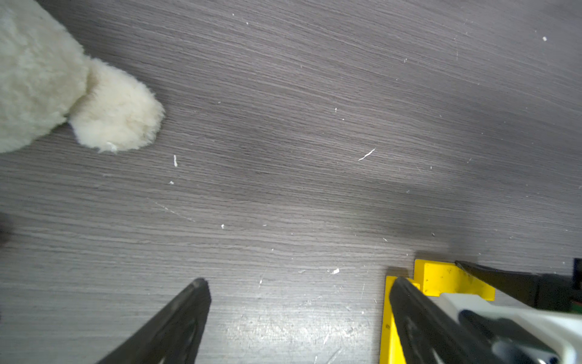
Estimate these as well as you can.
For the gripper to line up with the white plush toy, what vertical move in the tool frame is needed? 80 millimetres up
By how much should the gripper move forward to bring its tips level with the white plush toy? 70 millimetres
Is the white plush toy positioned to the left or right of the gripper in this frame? Left
